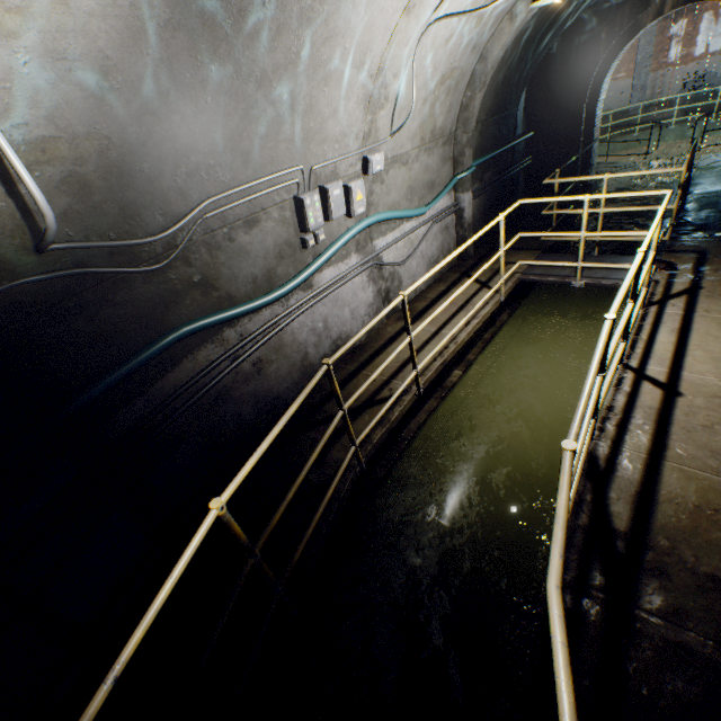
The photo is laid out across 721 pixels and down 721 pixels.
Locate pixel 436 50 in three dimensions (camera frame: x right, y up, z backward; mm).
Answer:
(917, 3743, -4348)

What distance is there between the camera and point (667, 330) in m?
4.17

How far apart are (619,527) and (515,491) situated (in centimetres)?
149

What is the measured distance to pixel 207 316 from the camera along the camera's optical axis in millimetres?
3338

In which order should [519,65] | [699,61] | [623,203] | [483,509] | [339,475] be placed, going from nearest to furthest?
[339,475] < [483,509] < [519,65] < [623,203] < [699,61]

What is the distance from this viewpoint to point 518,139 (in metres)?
7.84

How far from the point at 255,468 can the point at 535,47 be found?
8589mm

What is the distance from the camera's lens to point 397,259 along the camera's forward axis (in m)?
5.77

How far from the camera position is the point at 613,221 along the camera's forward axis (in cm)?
977

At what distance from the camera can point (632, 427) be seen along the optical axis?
10.6 ft

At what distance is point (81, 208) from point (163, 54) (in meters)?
1.06

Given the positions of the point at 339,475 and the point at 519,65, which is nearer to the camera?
the point at 339,475

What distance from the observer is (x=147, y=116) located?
2340mm

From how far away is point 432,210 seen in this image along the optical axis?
6.20m

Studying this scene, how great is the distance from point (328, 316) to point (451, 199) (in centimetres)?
357

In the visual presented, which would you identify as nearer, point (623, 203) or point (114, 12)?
point (114, 12)

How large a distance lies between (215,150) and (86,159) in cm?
104

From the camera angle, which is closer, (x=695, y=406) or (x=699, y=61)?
(x=695, y=406)

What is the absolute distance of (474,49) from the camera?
5004 millimetres

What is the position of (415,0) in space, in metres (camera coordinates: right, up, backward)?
(0.51, 3.35, -3.35)

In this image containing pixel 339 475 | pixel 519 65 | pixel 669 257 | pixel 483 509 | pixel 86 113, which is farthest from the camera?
pixel 519 65

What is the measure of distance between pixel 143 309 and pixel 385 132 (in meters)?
3.70

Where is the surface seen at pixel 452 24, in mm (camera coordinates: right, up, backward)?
(1055, 3862, -4141)
